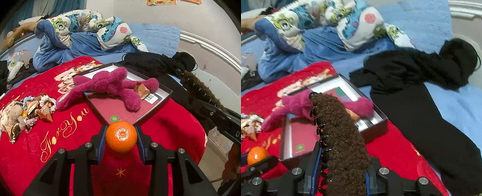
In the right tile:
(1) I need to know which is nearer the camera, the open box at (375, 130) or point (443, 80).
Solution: The open box at (375, 130)
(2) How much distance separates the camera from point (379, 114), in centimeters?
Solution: ~27 cm
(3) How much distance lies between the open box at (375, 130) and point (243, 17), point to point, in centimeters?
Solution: ~206 cm
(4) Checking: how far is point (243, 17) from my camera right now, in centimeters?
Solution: ~100 cm
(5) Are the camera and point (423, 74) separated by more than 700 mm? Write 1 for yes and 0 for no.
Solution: 0
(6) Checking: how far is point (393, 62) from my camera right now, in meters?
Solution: ~0.43 m
